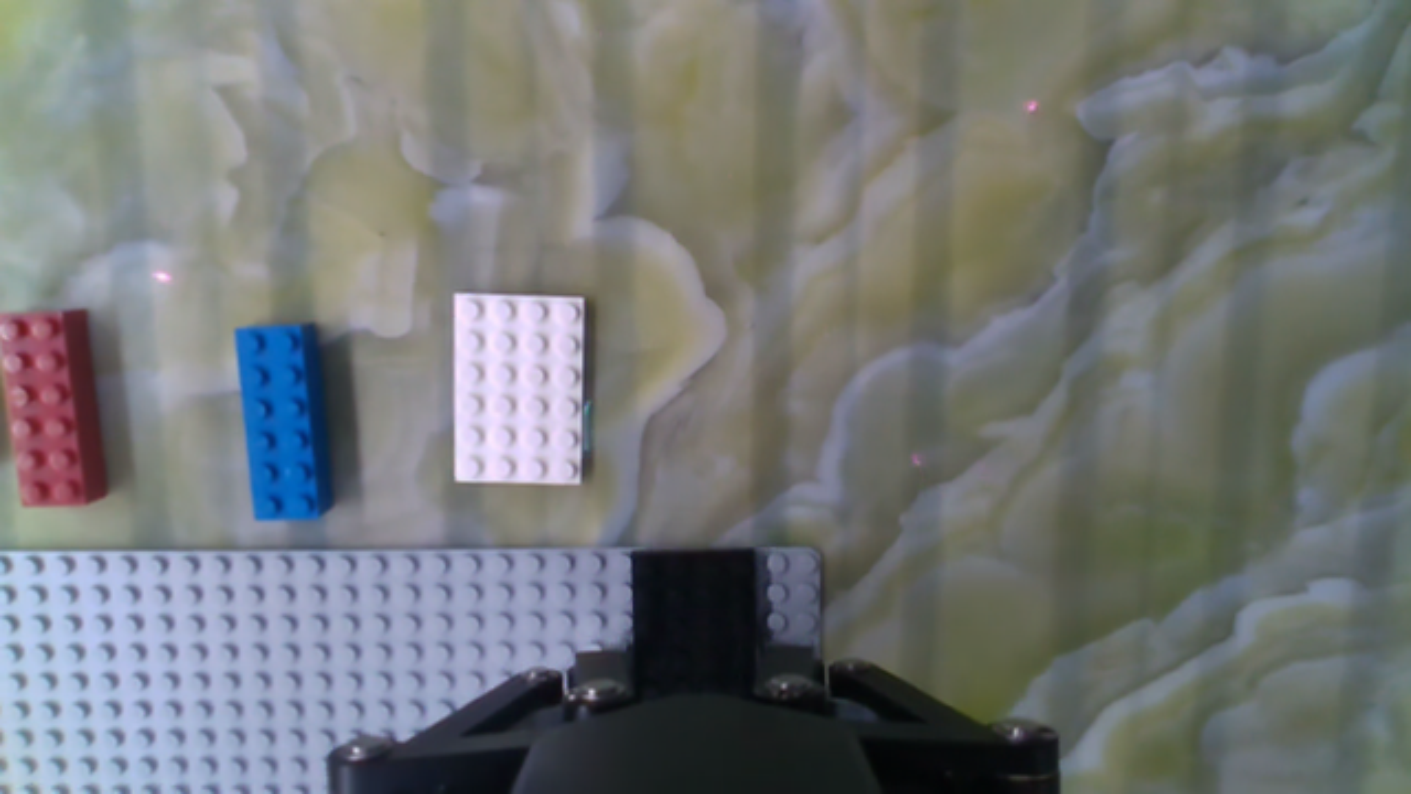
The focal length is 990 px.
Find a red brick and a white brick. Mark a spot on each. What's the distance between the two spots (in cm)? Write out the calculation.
Red brick: pixel (47, 406), depth ≈ 24.1 cm
White brick: pixel (523, 387), depth ≈ 24.8 cm
Difference in the image plane ≈ 11.3 cm
Depth difference = 24.8 − 24.1 = 0.7 cm
Straight-line distance = √(difference in the image plane² + depth difference²) = √(11.3² + 0.7²) = 11.3 cm
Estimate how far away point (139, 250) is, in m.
0.24
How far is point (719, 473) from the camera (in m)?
0.26
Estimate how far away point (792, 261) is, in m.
0.25
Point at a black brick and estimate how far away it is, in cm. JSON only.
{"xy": [695, 614], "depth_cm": 24.2}
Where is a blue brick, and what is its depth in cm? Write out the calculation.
Position in the image: (281, 420)
Edges: (276, 324), (295, 519)
Size in the image = √((295 − 276)² + (519 − 324)²) = 196 px
Actual size ≈ 4.8 cm
Distance = focal length × actual size ÷ size in the image = 990 × 4.8 ÷ 196 = 24.2 cm
